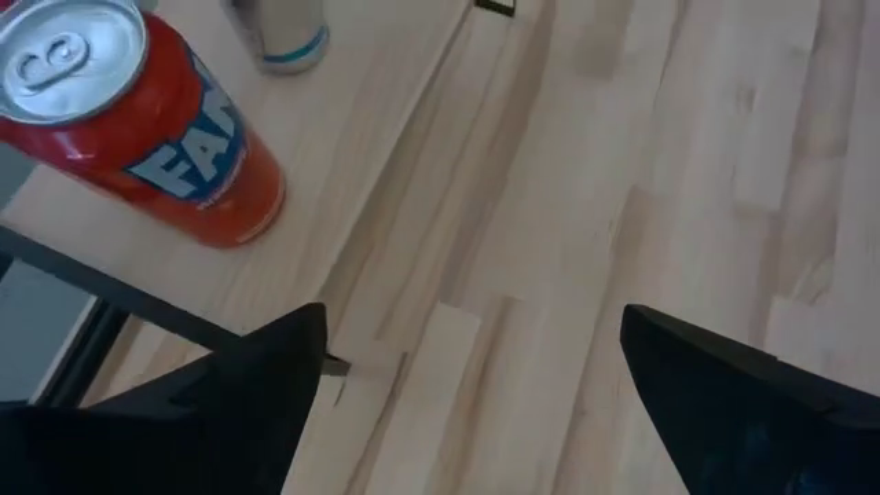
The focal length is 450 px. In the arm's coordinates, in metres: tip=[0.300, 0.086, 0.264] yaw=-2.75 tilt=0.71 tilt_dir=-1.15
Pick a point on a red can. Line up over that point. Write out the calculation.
Red can: pixel (139, 125)
Where the gripper would land: (466, 392)
Offset right in the image: about -0.110 m
Offset up in the image: about 0.070 m
Image right, in the arm's axes = (cos(yaw), sin(yaw)) = (cos(-2.75), sin(-2.75)) = (-0.924, -0.382)
Image up, in the arm's axes = (-sin(yaw), cos(yaw)) = (0.382, -0.924)
Move = offset right * image right + offset up * image up = -0.110 * (-0.924, -0.382) + 0.070 * (0.382, -0.924) = (0.128, -0.023) m
Goal = tip + move = (0.300, 0.086) + (0.128, -0.023) = (0.428, 0.063) m
Length of the move = sqrt(0.128^2 + (-0.023)^2) = 0.130 m
Lined up before moving (within 0.02 m)? 0.130 >= 0.02, so no
